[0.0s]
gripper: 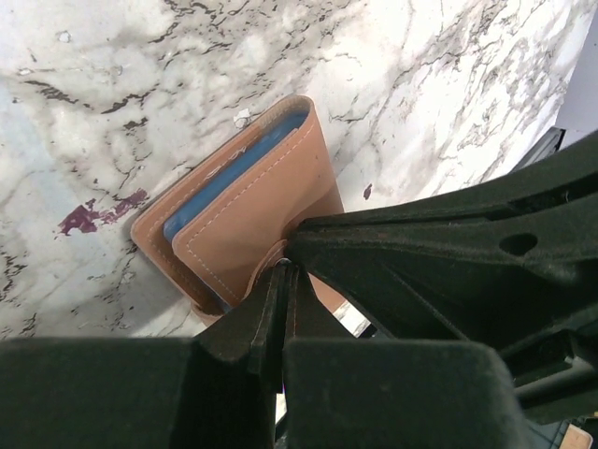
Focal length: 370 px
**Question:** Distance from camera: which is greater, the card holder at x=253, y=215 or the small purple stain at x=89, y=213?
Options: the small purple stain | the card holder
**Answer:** the card holder

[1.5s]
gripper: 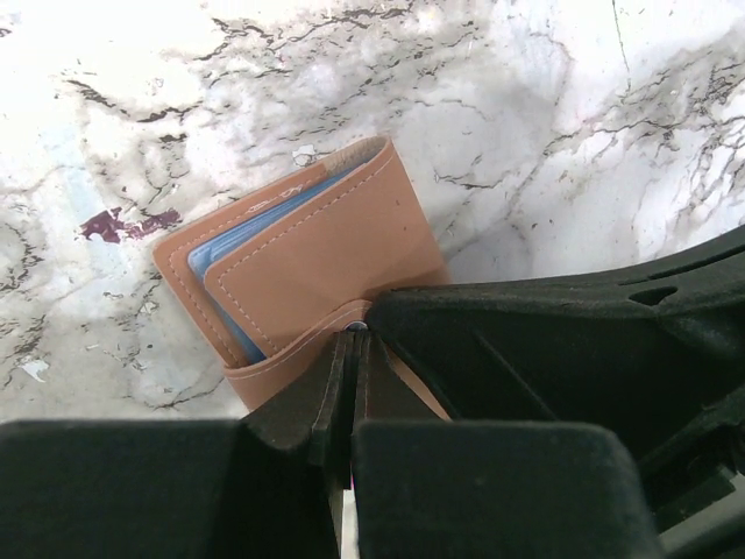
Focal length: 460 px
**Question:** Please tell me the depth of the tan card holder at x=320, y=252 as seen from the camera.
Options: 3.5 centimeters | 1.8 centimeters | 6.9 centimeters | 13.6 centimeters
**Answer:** 13.6 centimeters

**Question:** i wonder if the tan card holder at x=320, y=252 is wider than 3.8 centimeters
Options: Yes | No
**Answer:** Yes

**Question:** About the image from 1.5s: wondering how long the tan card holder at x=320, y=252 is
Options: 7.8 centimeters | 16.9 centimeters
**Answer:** 7.8 centimeters

